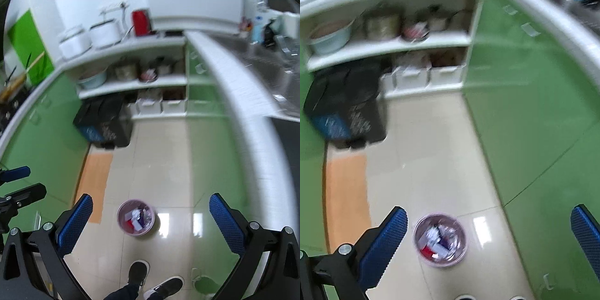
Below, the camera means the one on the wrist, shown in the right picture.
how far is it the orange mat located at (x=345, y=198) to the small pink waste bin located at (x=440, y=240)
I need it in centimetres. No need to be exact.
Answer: 55
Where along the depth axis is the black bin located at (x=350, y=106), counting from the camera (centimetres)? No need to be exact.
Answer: 79
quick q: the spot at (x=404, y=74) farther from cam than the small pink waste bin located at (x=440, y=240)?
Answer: yes
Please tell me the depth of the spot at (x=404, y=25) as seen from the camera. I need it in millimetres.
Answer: 928
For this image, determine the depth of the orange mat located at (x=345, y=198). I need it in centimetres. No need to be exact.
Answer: 92
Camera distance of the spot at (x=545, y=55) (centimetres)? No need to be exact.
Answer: 41
